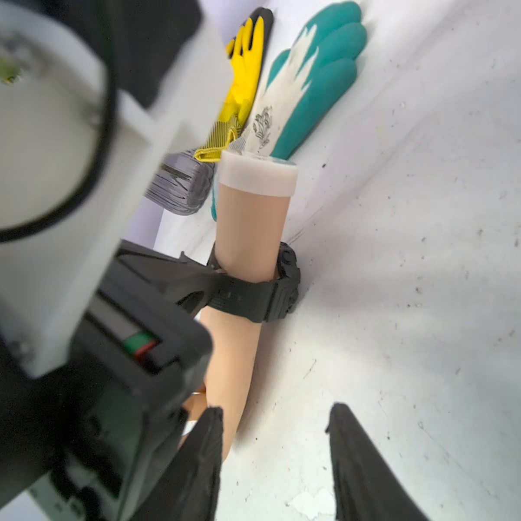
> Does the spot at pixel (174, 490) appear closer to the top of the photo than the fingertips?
No.
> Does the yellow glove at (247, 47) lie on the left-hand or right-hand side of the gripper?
left
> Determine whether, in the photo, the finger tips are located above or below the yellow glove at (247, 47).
Below.
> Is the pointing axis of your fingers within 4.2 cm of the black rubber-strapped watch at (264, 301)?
Yes.
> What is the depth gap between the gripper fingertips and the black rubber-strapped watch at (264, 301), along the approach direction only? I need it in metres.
0.090
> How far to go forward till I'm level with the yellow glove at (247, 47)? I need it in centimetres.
41.2
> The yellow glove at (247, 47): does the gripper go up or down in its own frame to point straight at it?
up
